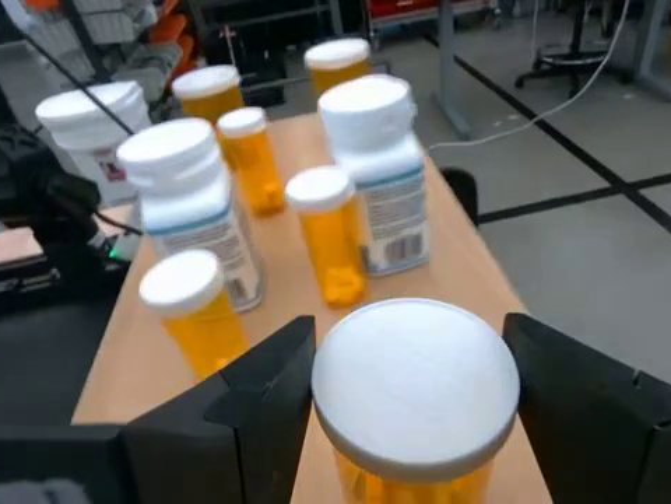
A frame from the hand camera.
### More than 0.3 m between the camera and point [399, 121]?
nope

